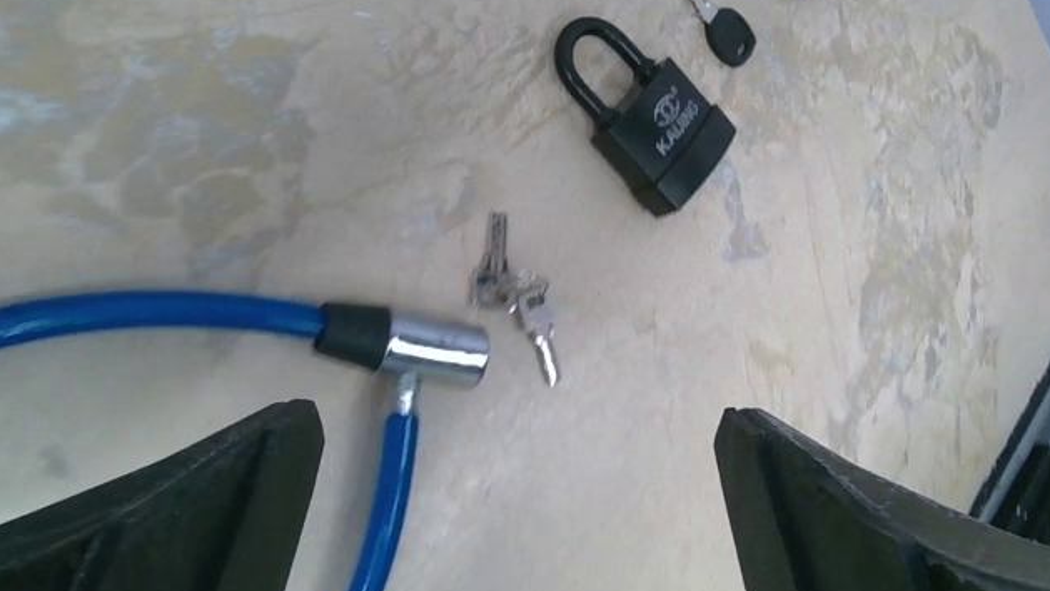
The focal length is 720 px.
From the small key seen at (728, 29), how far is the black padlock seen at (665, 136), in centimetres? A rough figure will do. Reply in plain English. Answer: Somewhere around 9 centimetres.
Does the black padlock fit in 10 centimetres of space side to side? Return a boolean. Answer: true
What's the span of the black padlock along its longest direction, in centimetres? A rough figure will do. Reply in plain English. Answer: It's 9 centimetres long.
